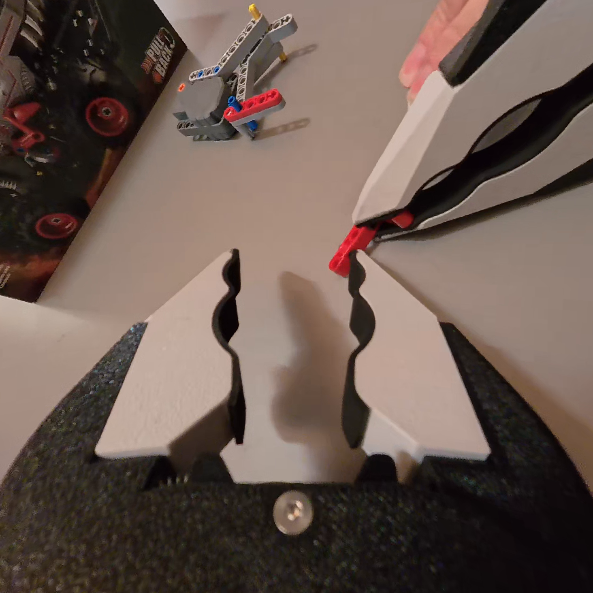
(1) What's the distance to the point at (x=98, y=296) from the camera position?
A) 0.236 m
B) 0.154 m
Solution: A
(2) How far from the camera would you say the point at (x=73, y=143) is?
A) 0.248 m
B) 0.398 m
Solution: A
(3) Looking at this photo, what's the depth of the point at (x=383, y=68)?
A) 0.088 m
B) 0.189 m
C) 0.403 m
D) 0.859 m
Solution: B
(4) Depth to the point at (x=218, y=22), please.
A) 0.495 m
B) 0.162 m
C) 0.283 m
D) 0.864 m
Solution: C
